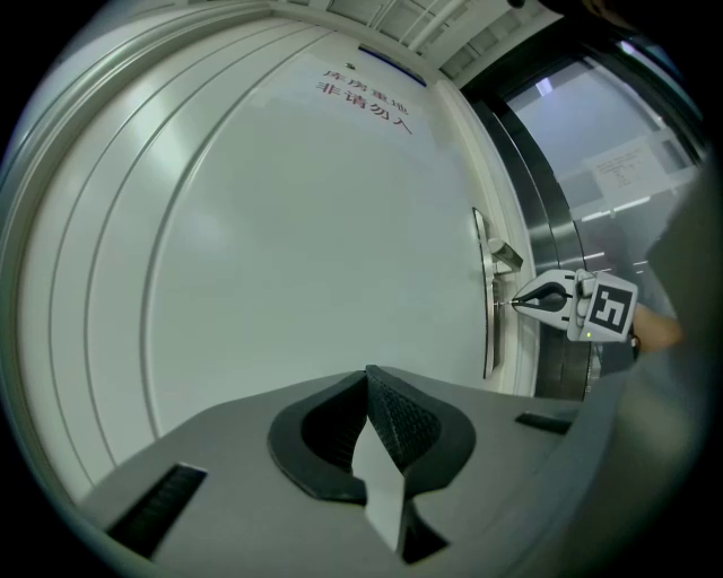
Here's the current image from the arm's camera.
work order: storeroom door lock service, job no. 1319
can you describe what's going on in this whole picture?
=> a wide fisheye view shows a big pale door with red chinese lettering near the top and a metal handle on its right side. a grey and black gripper fills the bottom of the view, while a second gripper with a black and white square marker reaches toward the handle area. there's dark framing and glass off to the right.
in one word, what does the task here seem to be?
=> unlocking
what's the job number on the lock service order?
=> job no. 1319
Give an estimate of the distance between the plate at pixel x=489, y=323 and point x=459, y=280.
=> Approx. 4.5 inches
Can you tell me which is farther away, point x=306, y=342 or point x=355, y=195?
=> Point x=355, y=195
What's the range from the camera to point x=459, y=280?
=> Approx. 9.3 inches
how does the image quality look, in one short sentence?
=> it's a bit soft and strongly warped by the fisheye lens, with dark corners.
Work out how far the plate at pixel x=489, y=323 is from the camera's viewpoint.
=> Approx. 10.3 inches
